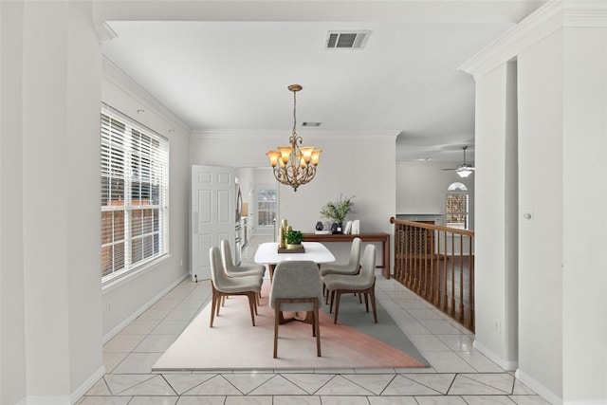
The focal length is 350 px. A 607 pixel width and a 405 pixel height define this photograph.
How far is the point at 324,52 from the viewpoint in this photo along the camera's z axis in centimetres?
297

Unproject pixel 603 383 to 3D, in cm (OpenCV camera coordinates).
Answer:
(180, 109, 210)

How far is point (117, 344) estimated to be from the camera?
123 inches

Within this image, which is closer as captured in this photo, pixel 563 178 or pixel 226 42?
pixel 563 178

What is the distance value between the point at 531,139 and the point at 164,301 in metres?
4.32

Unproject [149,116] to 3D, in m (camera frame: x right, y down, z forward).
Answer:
(-1.91, -1.07, 4.33)

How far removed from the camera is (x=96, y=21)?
2.37 meters

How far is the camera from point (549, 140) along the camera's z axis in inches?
86.5

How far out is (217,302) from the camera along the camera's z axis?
12.3 feet

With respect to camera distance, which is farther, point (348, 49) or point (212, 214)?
point (212, 214)

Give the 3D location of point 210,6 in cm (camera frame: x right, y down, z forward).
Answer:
(-61, -128, 228)

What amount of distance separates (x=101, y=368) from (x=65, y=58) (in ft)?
6.95

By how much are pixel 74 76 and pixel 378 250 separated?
5.20m

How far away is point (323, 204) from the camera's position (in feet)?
20.7

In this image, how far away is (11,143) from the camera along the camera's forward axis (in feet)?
6.76

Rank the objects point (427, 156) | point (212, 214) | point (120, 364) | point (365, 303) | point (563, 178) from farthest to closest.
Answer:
1. point (427, 156)
2. point (212, 214)
3. point (365, 303)
4. point (120, 364)
5. point (563, 178)

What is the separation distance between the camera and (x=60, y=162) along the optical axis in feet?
7.04

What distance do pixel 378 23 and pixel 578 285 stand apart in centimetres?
212

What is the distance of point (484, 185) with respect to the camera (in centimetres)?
289

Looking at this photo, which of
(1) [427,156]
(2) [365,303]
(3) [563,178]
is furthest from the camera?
(1) [427,156]

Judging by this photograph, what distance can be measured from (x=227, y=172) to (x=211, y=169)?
28 cm

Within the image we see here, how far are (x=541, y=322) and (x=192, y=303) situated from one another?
3644mm

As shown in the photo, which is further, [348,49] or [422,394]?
[348,49]
